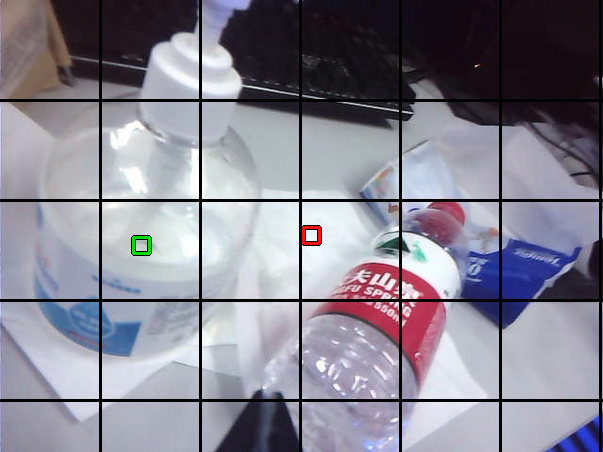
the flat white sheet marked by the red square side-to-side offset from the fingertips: right 9 mm
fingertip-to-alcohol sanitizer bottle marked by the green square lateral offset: left 49 mm
